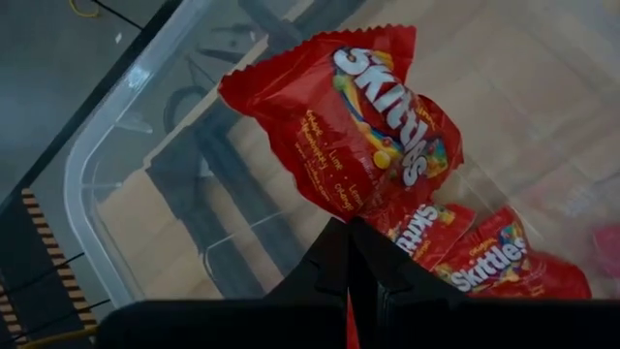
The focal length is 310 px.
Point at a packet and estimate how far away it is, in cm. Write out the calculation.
Position in the image: (360, 134)
Edges: (308, 40), (372, 191)
Size in the image = sqrt((372 - 308)**2 + (191 - 40)**2) = 164 px
Actual size ~ 5.2 cm
Depth = focal length * actual size / size in the image = 310 * 5.2 / 164 = 9.8 cm
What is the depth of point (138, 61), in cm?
12.8
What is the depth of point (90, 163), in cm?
13.9
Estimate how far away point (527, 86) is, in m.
0.208
